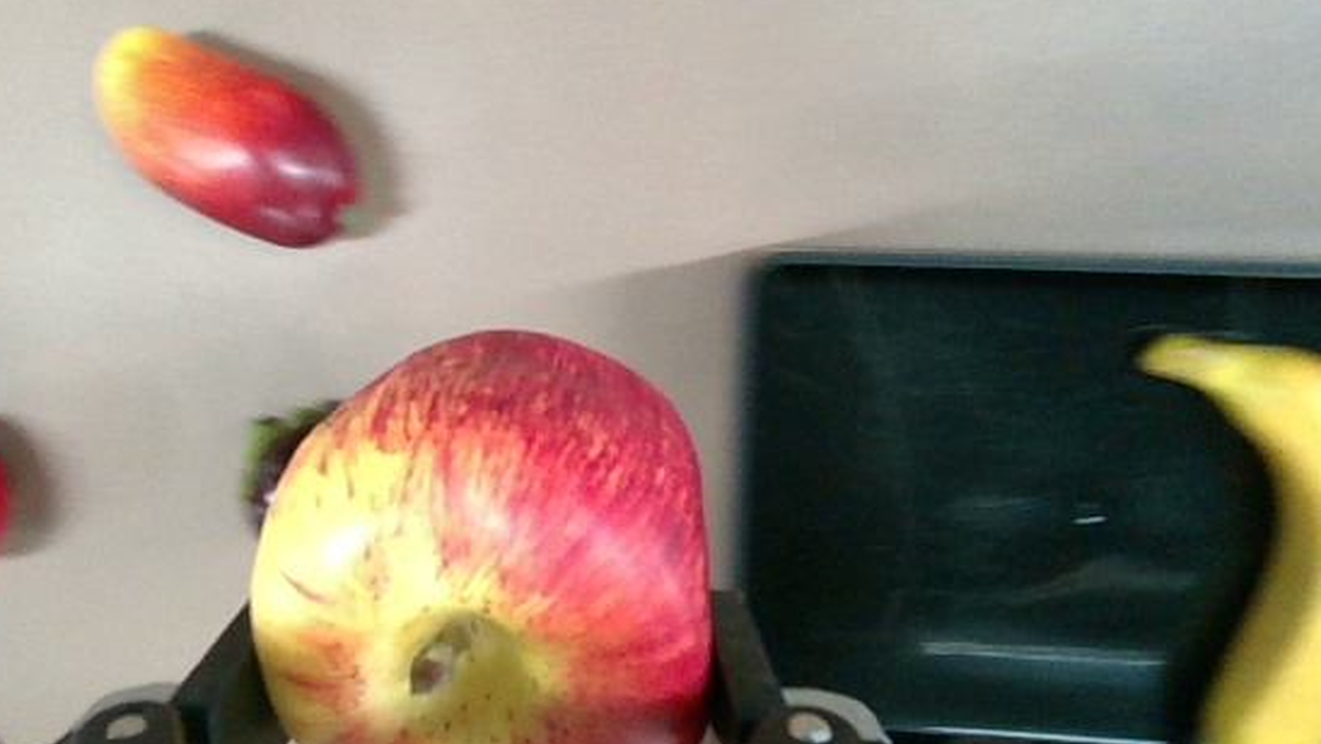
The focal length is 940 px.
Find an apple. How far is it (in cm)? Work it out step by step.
Pixel: (481, 607)
Opposite edges: (252, 588), (706, 588)
Size in pixels = 706 − 252 = 454 px
Physical size ≈ 6.4 cm
Depth = focal length × physical size / size in pixels = 940 × 6.4 / 454 = 13.3 cm
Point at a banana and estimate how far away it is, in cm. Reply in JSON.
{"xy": [1259, 716], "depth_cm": 37.4}
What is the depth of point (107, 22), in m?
0.417
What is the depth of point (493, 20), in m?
0.396
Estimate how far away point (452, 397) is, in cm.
13.0
